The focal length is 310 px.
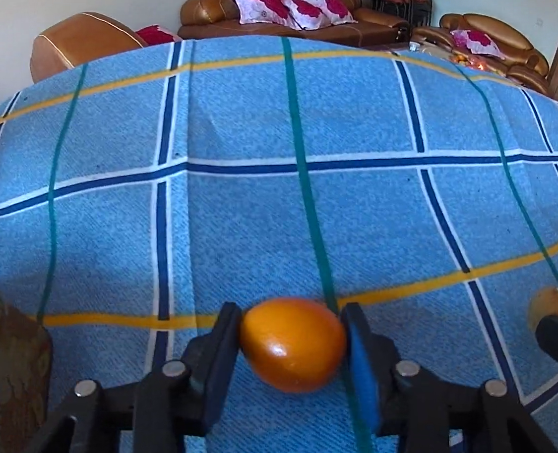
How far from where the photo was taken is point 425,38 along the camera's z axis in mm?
2354

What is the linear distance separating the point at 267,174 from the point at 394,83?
107mm

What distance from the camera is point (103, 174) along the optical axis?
0.151 meters

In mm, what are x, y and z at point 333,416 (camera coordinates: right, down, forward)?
(20, 72, 98)

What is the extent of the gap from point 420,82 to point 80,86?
246 mm

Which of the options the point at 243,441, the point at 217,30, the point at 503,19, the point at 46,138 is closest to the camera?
the point at 243,441

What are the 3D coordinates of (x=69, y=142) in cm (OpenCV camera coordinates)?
(-13.5, -5.4, 15.6)

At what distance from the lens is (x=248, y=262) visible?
5.39 inches

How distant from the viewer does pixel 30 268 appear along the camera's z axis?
135 mm

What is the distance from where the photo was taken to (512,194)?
167mm

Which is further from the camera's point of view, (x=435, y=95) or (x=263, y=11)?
(x=263, y=11)

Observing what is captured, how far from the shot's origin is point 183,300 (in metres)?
0.126

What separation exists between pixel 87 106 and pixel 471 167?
26.6cm

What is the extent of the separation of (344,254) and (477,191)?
108 millimetres

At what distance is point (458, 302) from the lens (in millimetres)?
128

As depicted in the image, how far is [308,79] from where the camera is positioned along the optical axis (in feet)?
0.572

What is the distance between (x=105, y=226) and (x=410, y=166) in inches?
6.95

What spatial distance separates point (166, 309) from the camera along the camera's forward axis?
0.125 m

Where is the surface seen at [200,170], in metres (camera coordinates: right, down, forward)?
(-0.041, -0.029, 0.153)

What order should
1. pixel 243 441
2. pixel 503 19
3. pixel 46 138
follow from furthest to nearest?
pixel 503 19, pixel 46 138, pixel 243 441

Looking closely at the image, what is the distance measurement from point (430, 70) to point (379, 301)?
0.574 feet

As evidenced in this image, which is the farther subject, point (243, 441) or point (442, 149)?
point (442, 149)

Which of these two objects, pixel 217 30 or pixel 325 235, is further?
pixel 217 30
